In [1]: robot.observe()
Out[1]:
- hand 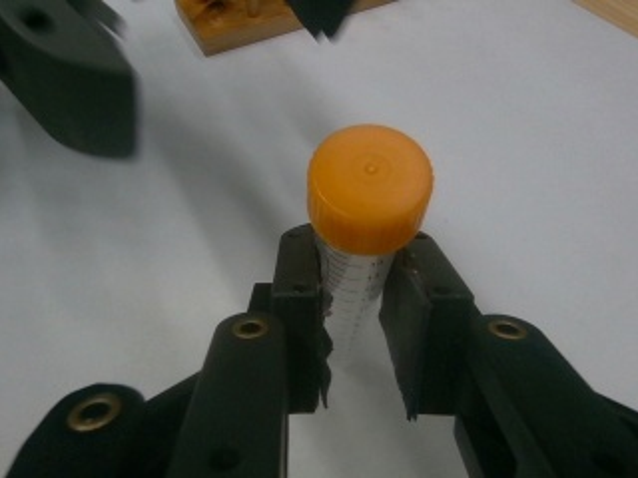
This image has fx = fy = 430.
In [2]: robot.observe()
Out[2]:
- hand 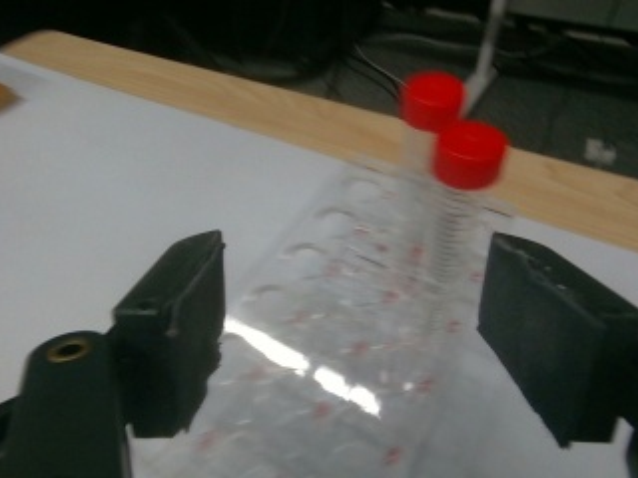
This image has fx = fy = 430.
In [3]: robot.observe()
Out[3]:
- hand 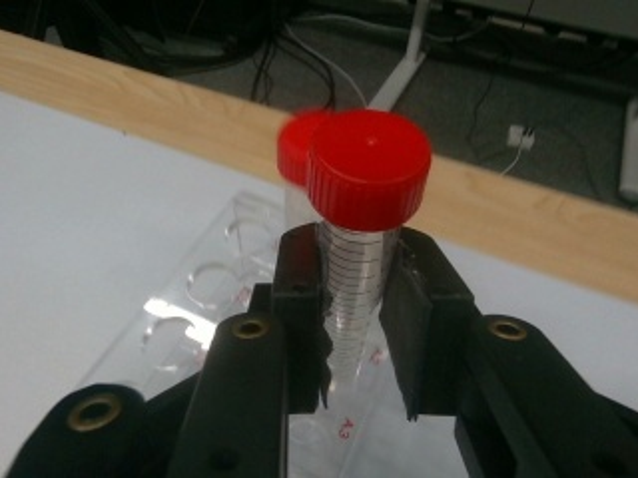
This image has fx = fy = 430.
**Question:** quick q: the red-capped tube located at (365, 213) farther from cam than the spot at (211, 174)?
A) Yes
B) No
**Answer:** B)

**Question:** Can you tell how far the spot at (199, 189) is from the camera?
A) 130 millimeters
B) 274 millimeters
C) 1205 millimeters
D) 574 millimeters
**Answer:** B)

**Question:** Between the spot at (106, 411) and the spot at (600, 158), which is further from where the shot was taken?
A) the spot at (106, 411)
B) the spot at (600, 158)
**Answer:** B)

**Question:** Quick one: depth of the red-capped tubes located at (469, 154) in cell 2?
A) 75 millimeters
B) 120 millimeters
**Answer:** B)

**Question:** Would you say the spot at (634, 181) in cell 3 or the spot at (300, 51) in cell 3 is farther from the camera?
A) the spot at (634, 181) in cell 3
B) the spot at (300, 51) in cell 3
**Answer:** B)

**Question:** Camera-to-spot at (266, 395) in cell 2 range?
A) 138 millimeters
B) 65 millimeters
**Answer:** A)

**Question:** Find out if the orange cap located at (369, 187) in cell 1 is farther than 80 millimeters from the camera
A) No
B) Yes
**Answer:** A)

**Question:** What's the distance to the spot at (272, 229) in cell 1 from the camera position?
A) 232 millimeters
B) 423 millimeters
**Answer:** A)

